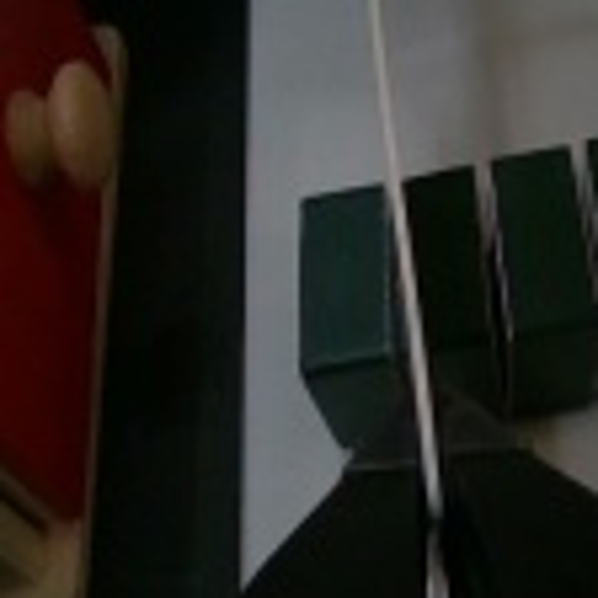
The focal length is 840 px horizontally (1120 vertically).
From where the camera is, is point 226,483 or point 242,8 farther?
point 242,8

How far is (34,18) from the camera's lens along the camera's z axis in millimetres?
239

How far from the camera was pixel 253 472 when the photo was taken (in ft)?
0.764

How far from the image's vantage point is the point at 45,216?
0.757 ft

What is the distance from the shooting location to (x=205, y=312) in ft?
0.843

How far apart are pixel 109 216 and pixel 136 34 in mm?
63

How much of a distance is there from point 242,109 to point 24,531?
122 mm

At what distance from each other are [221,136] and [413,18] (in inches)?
2.80

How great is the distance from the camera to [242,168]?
0.275 m

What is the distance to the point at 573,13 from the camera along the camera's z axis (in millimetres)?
270

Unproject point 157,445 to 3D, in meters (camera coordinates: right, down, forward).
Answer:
(-0.039, 0.031, 0.244)

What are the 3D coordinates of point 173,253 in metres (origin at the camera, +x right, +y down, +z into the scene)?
(-0.038, -0.011, 0.268)

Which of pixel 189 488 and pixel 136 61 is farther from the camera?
pixel 136 61

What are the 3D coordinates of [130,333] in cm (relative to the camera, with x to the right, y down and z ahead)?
(-4.9, 0.8, 26.0)

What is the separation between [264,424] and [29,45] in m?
0.099

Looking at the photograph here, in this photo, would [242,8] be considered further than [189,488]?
Yes

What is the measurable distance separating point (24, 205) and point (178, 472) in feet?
0.219

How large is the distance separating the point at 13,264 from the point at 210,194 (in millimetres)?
75

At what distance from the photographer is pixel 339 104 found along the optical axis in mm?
275

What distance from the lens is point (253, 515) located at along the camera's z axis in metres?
0.228

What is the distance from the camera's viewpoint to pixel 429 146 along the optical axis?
262mm
